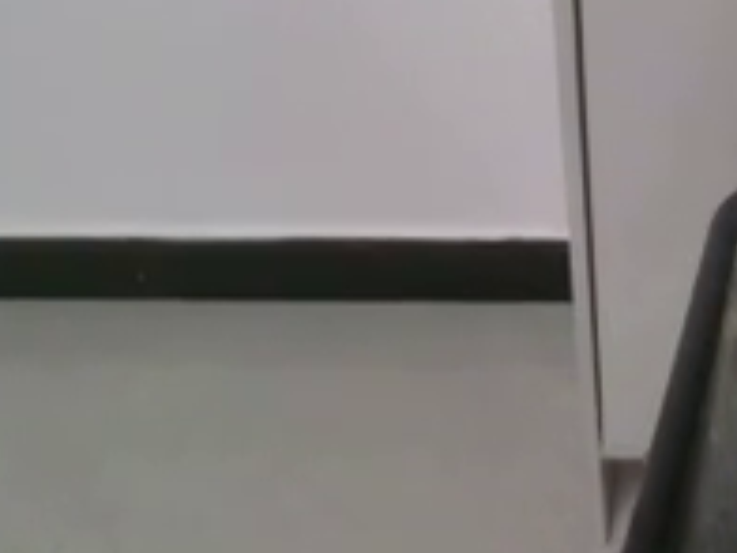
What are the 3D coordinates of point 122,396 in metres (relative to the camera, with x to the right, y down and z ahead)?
(-0.198, 0.101, 1.128)

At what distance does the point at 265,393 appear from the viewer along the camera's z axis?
1.104 m

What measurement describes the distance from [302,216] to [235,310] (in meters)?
0.124

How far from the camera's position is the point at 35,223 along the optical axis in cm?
116.0

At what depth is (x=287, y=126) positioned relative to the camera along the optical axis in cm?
103.1

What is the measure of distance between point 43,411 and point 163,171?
0.749 feet

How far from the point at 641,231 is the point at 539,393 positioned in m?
0.418

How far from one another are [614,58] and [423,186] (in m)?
0.487

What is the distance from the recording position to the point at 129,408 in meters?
1.121

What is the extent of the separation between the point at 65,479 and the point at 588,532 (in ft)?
1.392

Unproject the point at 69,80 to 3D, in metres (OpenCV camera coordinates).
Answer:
(-0.220, -0.152, 1.038)

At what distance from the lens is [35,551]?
3.426 ft

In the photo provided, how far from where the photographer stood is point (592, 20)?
557mm

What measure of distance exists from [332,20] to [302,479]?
366mm

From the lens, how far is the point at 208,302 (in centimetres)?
118.3

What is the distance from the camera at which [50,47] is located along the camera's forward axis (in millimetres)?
1016

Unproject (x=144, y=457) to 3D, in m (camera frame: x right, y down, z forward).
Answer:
(-0.173, 0.147, 1.084)

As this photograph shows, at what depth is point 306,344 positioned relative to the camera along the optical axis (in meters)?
1.131
